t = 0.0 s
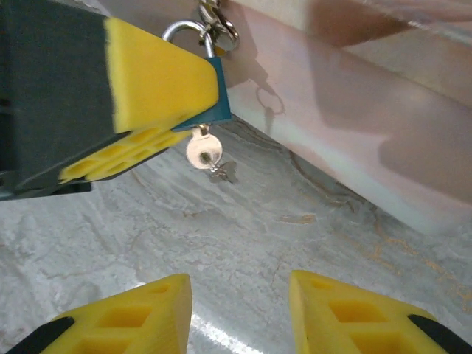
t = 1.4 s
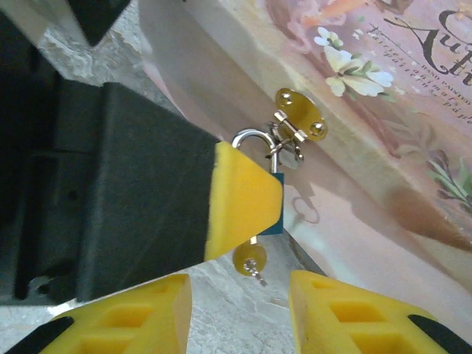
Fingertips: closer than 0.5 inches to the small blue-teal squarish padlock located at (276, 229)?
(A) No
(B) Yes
(A)

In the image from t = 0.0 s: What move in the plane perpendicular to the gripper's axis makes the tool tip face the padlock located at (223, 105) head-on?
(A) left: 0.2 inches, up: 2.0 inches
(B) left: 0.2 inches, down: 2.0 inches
(A)

